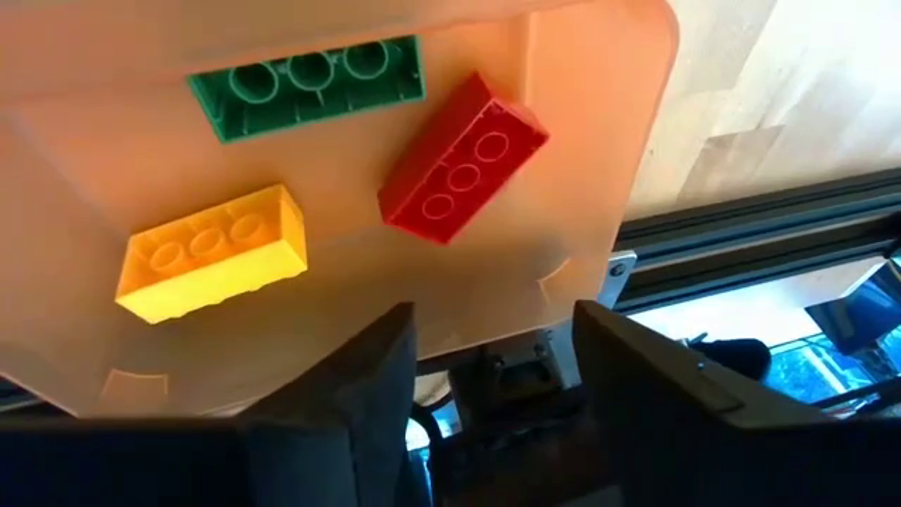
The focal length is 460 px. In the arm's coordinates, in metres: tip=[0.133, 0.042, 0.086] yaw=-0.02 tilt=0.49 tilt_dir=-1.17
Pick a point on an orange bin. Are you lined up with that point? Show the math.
Orange bin: at (117, 162)
Where the gripper would land: (432, 149)
Gap right in the picture: about -0.105 m
Gap up in the picture: about 0.003 m
Picture right, in the arm's axes = (cos(yaw), sin(yaw)) = (cos(-0.02), sin(-0.02)) = (1.000, -0.020)
Picture up, in the arm's axes = (-sin(yaw), cos(yaw)) = (0.020, 1.000)
Move = gap right * picture right + gap up * picture up = -0.105 * (1.000, -0.020) + 0.003 * (0.020, 1.000) = (-0.105, 0.005) m
Target = tip + move = (0.133, 0.042) + (-0.105, 0.005) = (0.028, 0.047) m
Distance to move = sqrt((-0.105)^2 + 0.005^2) = 0.105 m
Lined up (within 0.02 m)? 0.105 >= 0.02, so no
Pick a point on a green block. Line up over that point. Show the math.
Green block: at (304, 99)
Where the gripper would land: (432, 149)
Gap right in the picture: about -0.038 m
Gap up in the picture: about 0.024 m
Picture right, in the arm's axes = (cos(yaw), sin(yaw)) = (cos(-0.02), sin(-0.02)) = (1.000, -0.020)
Picture up, in the arm's axes = (-sin(yaw), cos(yaw)) = (0.020, 1.000)
Move = gap right * picture right + gap up * picture up = -0.038 * (1.000, -0.020) + 0.024 * (0.020, 1.000) = (-0.038, 0.025) m
Target = tip + move = (0.133, 0.042) + (-0.038, 0.025) = (0.095, 0.067) m
Distance to move = sqrt((-0.038)^2 + 0.025^2) = 0.045 m
Lined up to begin with (within 0.02 m)? 0.045 >= 0.02, so no
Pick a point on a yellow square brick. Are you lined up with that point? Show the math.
Yellow square brick: at (230, 248)
Where the gripper would land: (432, 149)
Gap right in the picture: about -0.075 m
Gap up in the picture: about -0.021 m
Picture right, in the arm's axes = (cos(yaw), sin(yaw)) = (cos(-0.02), sin(-0.02)) = (1.000, -0.020)
Picture up, in the arm's axes = (-sin(yaw), cos(yaw)) = (0.020, 1.000)
Move = gap right * picture right + gap up * picture up = -0.075 * (1.000, -0.020) + (-0.021) * (0.020, 1.000) = (-0.075, -0.019) m
Target = tip + move = (0.133, 0.042) + (-0.075, -0.019) = (0.058, 0.023) m
Distance to move = sqrt((-0.075)^2 + (-0.019)^2) = 0.077 m
Lined up (within 0.02 m)? 0.077 >= 0.02, so no
